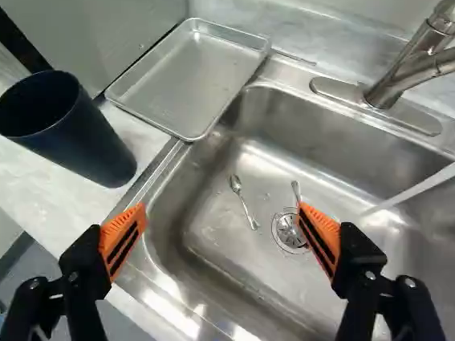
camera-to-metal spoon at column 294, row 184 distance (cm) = 54
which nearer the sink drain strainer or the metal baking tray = metal baking tray
